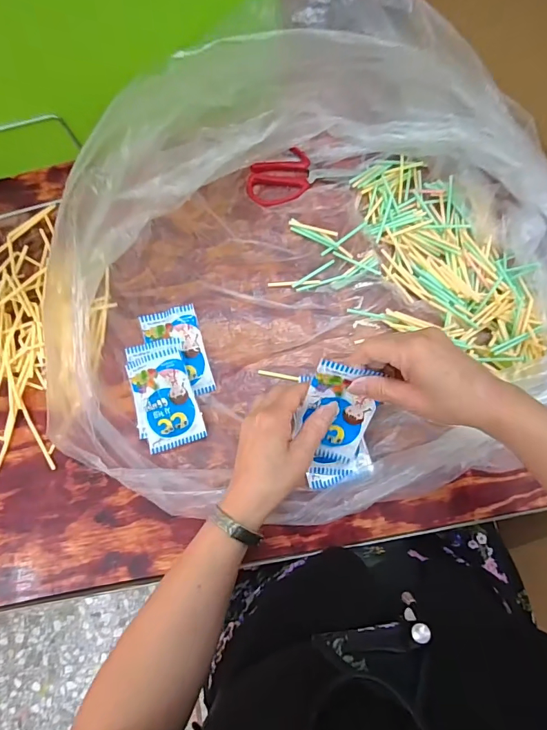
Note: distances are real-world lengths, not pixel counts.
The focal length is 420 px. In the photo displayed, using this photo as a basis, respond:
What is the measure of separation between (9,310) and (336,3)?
0.455m

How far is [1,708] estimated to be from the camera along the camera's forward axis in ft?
3.171

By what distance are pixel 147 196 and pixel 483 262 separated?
376 millimetres

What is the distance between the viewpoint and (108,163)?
0.364 metres

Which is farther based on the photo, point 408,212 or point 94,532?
point 408,212

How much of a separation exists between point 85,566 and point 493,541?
0.462 metres

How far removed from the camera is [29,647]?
3.257 feet

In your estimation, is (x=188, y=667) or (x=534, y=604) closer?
(x=188, y=667)

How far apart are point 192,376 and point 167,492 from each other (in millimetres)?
130

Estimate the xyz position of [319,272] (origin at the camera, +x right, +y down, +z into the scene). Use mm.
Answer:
(55, -107, 501)

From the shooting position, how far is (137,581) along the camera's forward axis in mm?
441

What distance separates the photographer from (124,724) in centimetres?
27.6

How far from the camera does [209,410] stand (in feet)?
1.511

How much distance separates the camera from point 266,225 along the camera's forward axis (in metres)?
0.526

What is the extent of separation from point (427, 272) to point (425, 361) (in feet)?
0.690

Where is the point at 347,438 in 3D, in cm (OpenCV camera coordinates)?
(7.3, 7.3, 40.1)

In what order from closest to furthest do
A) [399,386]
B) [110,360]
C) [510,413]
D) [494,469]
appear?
[510,413] < [399,386] < [494,469] < [110,360]

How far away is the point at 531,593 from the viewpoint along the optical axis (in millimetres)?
547

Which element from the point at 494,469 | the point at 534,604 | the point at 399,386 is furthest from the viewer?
the point at 534,604

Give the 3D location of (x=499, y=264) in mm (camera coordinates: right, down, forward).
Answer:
(260, -113, 478)

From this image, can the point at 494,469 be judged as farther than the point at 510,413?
Yes

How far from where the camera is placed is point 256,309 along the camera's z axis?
500 mm

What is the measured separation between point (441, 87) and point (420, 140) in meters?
0.047
